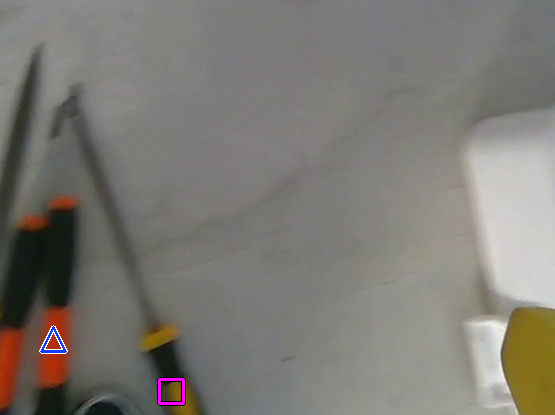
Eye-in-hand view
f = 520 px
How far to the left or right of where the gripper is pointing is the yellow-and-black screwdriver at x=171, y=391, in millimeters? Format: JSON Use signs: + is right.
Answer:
{"right_mm": -29}
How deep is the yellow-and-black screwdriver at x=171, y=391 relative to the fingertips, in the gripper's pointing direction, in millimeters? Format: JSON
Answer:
{"result_mm": 89}
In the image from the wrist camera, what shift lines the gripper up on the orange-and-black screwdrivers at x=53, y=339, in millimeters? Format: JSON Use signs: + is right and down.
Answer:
{"right_mm": -77, "down_mm": 100}
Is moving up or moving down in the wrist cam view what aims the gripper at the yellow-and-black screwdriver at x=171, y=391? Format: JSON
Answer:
{"result": "down"}
